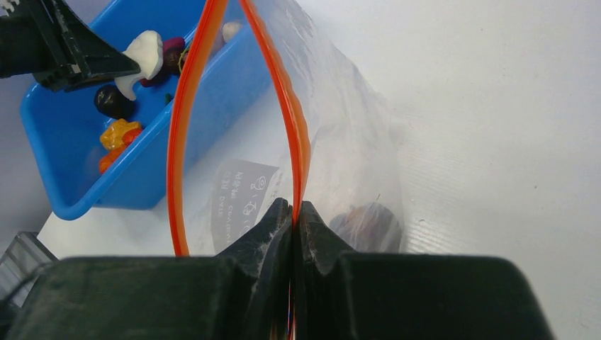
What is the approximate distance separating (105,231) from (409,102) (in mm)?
521

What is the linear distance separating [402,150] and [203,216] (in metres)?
0.29

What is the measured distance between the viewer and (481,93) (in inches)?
14.19

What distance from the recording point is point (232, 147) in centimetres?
45.9

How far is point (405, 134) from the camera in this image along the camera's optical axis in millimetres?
378

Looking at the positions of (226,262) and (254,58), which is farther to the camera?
(254,58)

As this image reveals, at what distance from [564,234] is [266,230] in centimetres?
32.7

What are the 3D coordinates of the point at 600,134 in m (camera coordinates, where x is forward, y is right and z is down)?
(0.304, 0.304, -0.034)

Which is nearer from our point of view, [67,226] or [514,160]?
[514,160]

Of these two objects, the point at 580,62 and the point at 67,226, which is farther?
the point at 67,226

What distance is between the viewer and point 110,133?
565 millimetres

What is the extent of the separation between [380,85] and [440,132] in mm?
104

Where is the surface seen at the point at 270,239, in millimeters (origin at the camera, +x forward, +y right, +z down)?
(95, -9, 22)

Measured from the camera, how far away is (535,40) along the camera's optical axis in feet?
1.17

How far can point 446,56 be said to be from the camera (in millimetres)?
392

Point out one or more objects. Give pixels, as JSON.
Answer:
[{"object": "red zipper", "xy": [177, 127]}]

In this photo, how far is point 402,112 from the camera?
0.39 metres

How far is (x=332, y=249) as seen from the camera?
85mm
